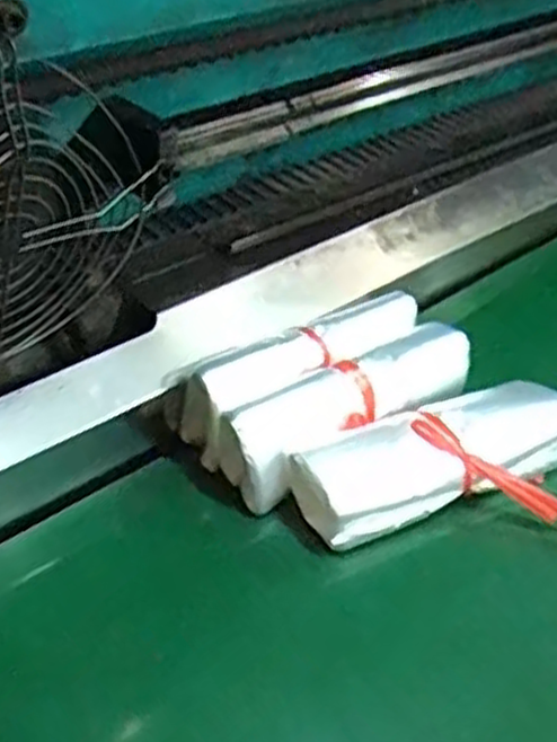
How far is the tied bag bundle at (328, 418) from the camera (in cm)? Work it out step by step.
Edge pixels: (229, 481), (465, 333)
Real size ≈ 19.6 cm
Size in the image = √((465 − 229)² + (481 − 333)²) = 279 px
Focal length ≈ 870 px
Distance = focal length × real size / size in the image = 870 × 19.6 / 279 = 61.1 cm
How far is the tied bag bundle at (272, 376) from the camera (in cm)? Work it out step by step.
Edge pixels: (184, 442), (398, 292)
Real size ≈ 19.1 cm
Size in the image = √((398 − 184)² + (442 − 292)²) = 261 px
Distance = focal length × real size / size in the image = 870 × 19.1 / 261 = 63.7 cm
